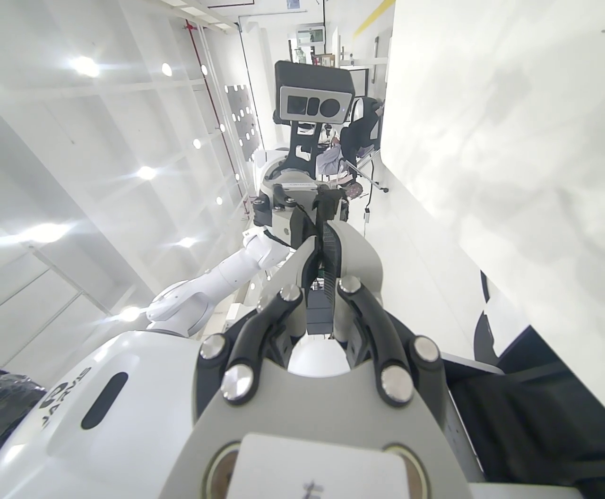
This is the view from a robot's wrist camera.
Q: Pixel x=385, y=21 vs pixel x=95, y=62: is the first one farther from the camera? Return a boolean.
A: False
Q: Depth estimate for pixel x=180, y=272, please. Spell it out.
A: Five hundred sixteen centimetres.
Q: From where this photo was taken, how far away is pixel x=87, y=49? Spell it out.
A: Three hundred sixty-five centimetres.
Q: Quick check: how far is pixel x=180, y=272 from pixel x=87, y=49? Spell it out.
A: Four hundred fifty centimetres.
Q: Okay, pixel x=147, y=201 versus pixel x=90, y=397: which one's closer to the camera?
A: Pixel x=90, y=397.
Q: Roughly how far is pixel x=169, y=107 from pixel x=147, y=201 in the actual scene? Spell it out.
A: Two hundred forty-two centimetres.
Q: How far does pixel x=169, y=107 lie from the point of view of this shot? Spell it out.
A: Five hundred six centimetres.
